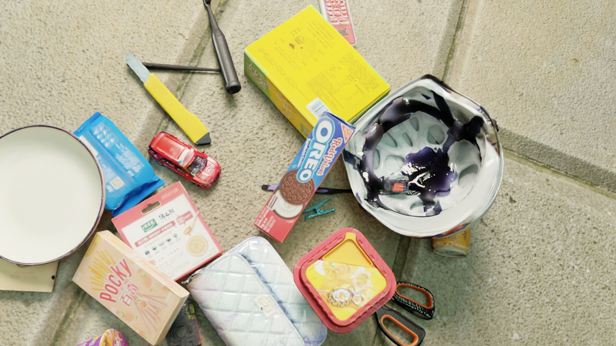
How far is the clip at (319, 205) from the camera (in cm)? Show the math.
Edge pixels: (303, 212), (330, 199)
Real size parallel to the image plane ≈ 5.1 cm
Size in the image = √((330 − 303)² + (212 − 199)²) = 30 px
Focal length ≈ 440 px
Depth = focal length × real size ÷ size in the image = 440 × 5.1 ÷ 30 = 74.8 cm
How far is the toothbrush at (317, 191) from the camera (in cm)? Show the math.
Edge pixels: (261, 187), (352, 192)
Real size parallel to the image plane ≈ 15.3 cm
Size in the image = √((352 − 261)² + (192 − 187)²) = 91 px
Depth = focal length × real size ÷ size in the image = 440 × 15.3 ÷ 91 = 74.0 cm
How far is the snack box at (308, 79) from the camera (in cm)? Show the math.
Edge pixels: (270, 31), (354, 121)
Real size parallel to the image plane ≈ 21.3 cm
Size in the image = √((354 − 270)² + (121 − 31)²) = 123 px
Depth = focal length × real size ÷ size in the image = 440 × 21.3 ÷ 123 = 76.2 cm
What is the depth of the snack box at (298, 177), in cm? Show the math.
Edge pixels: (337, 116), (262, 230)
Real size parallel to the image plane ≈ 20.9 cm
Size in the image = √((337 − 262)² + (230 − 116)²) = 136 px
Depth = focal length × real size ÷ size in the image = 440 × 20.9 ÷ 136 = 67.6 cm
